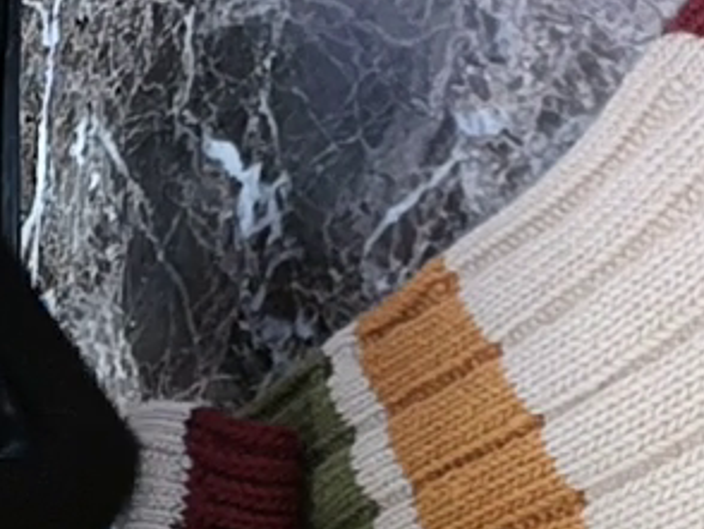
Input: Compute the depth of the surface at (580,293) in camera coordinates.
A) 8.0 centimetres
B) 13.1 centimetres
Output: A
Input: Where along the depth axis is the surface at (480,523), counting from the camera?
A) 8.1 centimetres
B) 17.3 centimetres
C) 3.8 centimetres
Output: A
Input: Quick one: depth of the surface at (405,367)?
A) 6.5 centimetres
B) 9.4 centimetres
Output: B
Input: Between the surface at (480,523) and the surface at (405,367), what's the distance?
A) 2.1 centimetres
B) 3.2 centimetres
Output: A
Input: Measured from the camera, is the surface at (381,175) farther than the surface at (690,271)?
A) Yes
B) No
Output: A
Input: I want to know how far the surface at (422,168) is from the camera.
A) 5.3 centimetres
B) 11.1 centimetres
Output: B
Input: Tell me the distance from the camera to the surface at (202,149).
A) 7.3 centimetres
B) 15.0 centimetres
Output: B
